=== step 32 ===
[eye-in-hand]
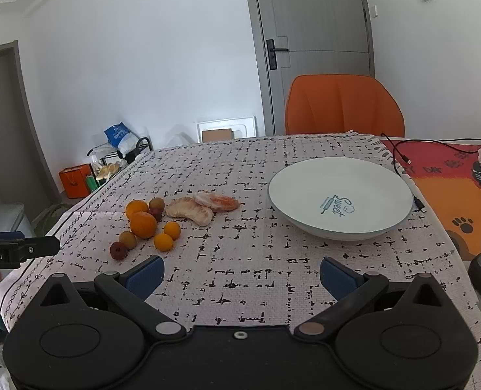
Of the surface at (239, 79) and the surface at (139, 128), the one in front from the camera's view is the surface at (239, 79).
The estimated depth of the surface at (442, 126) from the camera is 0.79 m.
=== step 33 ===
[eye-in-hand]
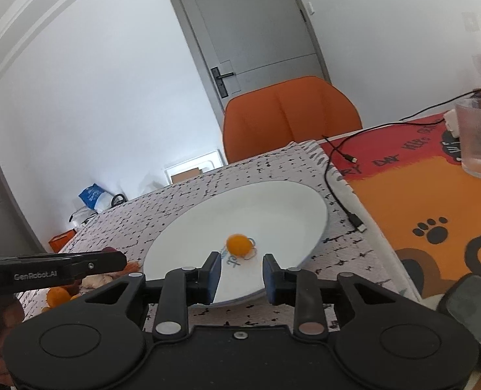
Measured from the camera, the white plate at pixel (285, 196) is 0.29 m away.
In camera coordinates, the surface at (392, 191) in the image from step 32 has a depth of 0.31 m.
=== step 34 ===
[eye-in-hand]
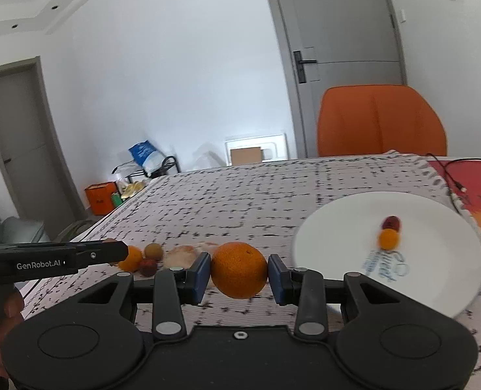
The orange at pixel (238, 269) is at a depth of 0.12 m.
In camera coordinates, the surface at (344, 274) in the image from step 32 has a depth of 0.10 m.
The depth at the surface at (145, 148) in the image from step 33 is 1.82 m.
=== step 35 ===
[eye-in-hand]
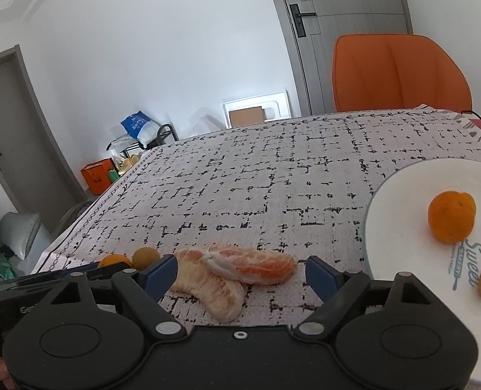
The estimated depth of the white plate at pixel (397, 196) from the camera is 0.17 m.
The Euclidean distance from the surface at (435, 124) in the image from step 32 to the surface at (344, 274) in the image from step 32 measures 1.21 m.
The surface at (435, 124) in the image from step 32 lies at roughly 0.84 m from the camera.
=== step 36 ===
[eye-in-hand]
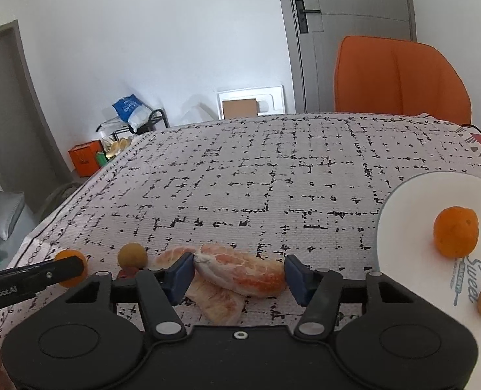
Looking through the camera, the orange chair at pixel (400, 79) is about 0.55 m away.
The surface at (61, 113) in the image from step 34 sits 2.09 m from the camera.
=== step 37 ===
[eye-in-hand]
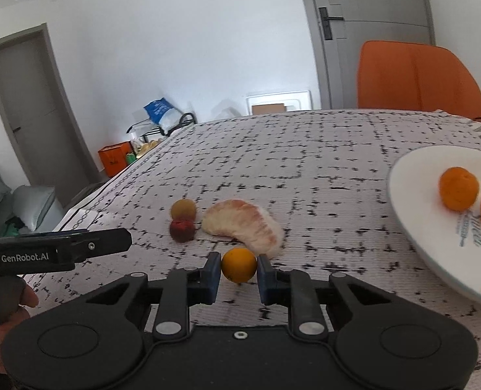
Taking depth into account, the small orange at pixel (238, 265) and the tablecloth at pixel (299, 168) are 0.19 m apart.
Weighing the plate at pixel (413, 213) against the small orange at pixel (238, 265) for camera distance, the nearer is the small orange.
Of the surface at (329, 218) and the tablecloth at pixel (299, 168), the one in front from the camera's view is the surface at (329, 218).
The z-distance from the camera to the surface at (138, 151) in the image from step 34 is 1.87 m.
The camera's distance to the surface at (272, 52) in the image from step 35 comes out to 1.38 m.
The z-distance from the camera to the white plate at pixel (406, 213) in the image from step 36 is 0.16 m.
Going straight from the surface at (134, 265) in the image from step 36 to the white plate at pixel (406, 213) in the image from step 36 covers 0.23 m.
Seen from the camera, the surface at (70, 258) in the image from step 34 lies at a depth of 0.14 m.
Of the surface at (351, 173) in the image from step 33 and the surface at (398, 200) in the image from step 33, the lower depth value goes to the surface at (398, 200) in the image from step 33.
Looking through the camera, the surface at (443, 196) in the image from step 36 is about 0.16 m away.
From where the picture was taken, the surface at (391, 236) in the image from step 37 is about 0.17 m away.
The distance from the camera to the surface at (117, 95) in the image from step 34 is 1.88 m.
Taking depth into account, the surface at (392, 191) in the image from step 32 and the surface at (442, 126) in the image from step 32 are 0.90 m apart.
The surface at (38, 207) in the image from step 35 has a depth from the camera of 1.86 m.
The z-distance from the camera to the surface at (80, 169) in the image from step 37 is 2.31 m.
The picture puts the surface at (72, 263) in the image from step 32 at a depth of 0.29 m.
